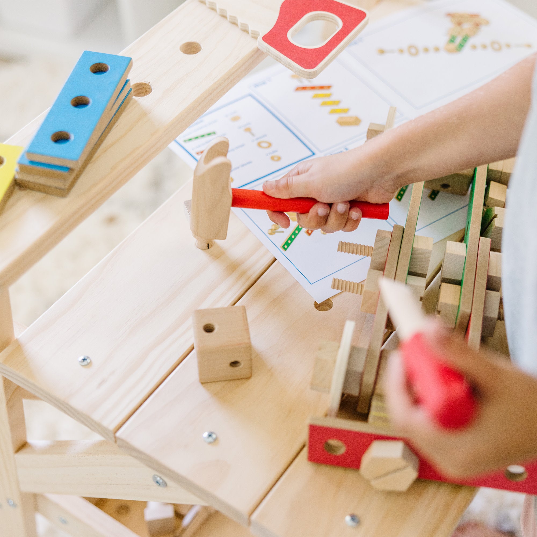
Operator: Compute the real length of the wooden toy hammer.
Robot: 0.165 m
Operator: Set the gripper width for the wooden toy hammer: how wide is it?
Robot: 0.084 m
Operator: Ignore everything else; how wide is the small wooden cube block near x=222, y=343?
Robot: 0.044 m
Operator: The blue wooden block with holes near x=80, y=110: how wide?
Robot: 0.044 m
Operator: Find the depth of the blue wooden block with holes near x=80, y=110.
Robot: 0.678 m
